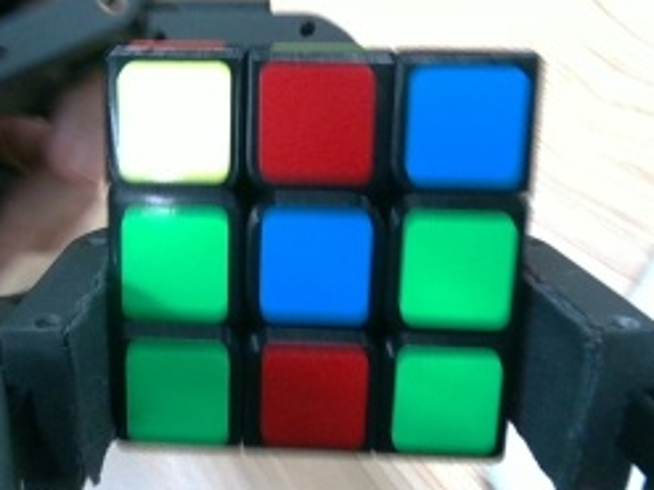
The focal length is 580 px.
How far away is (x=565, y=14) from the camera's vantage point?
0.916ft

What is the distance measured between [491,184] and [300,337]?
0.105 feet

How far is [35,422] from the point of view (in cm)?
6.4

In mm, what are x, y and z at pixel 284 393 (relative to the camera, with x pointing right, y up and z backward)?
(-6, -21, -80)

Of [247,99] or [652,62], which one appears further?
[652,62]

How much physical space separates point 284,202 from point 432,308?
0.024 meters

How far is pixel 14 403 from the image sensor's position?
0.203ft

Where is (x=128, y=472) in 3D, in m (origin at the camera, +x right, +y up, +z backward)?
(-0.077, -0.089, -0.218)

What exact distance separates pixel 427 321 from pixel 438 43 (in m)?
0.242

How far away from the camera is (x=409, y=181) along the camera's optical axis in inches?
2.96

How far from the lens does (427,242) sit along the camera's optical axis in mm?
77

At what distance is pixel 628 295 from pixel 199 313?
0.175m

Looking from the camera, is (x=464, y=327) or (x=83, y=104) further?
(x=83, y=104)

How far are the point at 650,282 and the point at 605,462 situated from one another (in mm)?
153

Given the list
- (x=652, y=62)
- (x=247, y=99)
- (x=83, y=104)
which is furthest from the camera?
(x=652, y=62)

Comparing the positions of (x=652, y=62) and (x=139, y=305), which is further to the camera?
(x=652, y=62)

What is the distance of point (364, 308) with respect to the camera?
7.9 centimetres

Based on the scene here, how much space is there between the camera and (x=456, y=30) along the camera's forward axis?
0.963 ft

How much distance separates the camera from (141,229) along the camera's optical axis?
0.244 ft

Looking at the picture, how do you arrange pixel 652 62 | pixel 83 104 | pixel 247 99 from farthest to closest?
pixel 652 62, pixel 83 104, pixel 247 99

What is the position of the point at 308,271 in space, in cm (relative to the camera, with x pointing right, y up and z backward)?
(-0.3, -0.4, -7.7)

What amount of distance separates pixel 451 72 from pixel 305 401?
0.047 metres

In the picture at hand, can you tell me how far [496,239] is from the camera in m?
0.078
